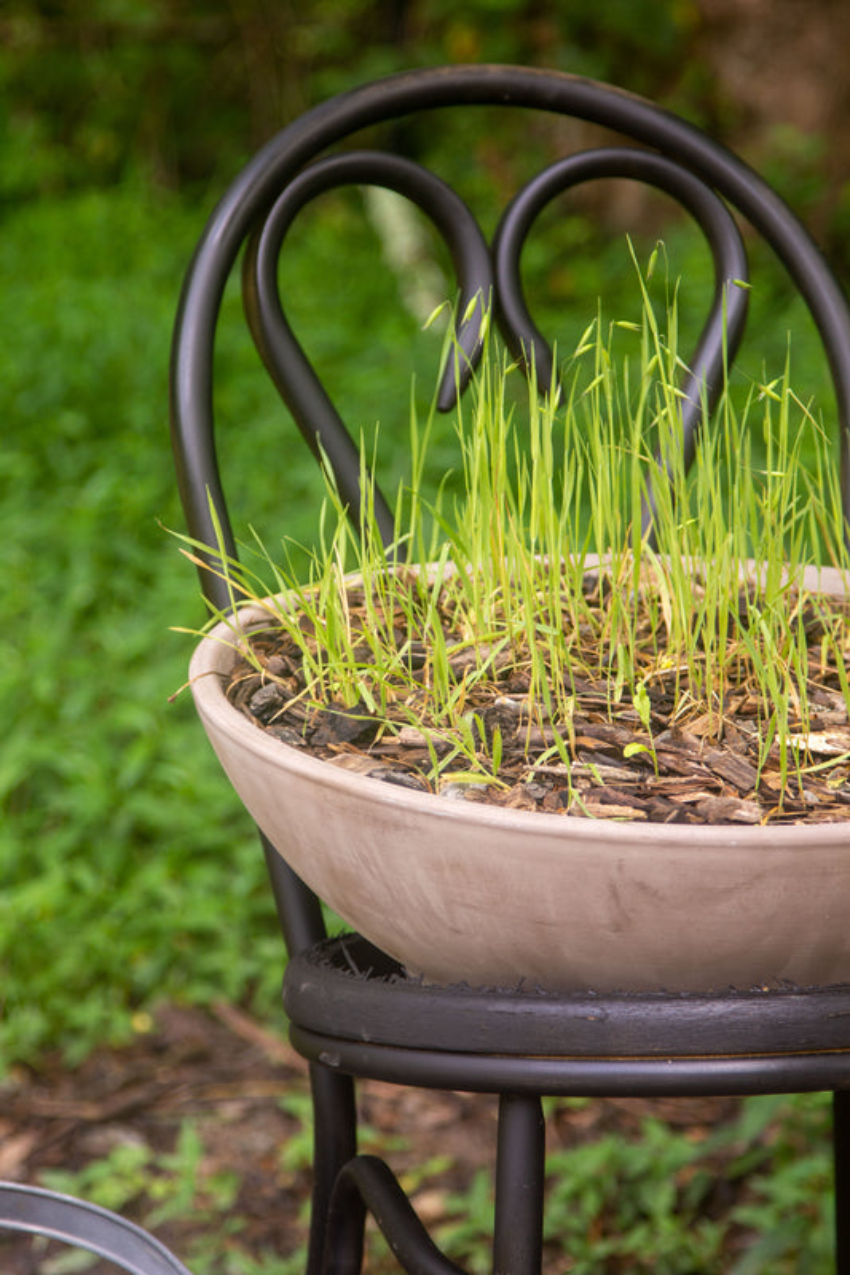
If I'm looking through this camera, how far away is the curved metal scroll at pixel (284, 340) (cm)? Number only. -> 114.4
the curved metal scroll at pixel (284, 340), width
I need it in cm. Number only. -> 15.1
